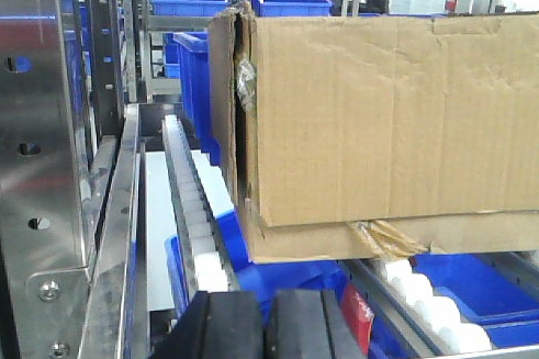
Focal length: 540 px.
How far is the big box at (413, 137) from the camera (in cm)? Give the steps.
Physical size ≈ 18.2 cm
Endpoints: (413, 19), (413, 251)
Size in pixels = 251 - 19 = 232 px
Distance = focal length · physical size / size in pixels = 540 · 18.2 / 232 = 42.4 cm
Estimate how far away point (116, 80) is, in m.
0.962
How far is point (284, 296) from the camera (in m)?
0.102
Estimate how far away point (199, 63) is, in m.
0.836
